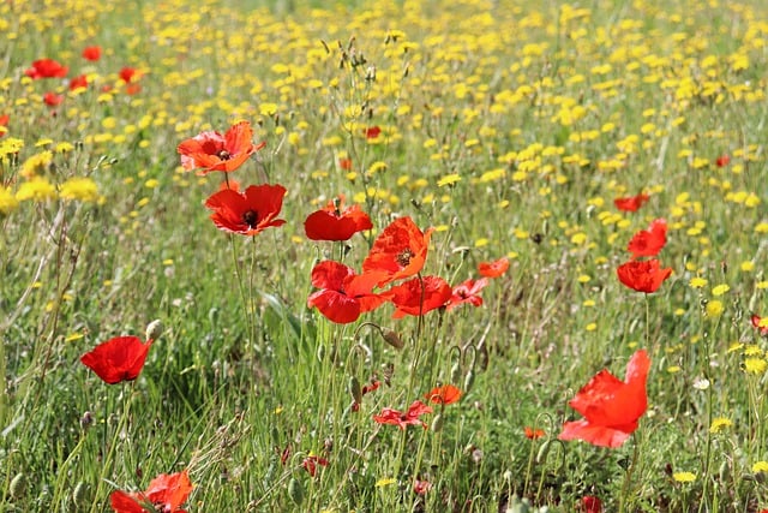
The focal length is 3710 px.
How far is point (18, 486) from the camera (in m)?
3.289
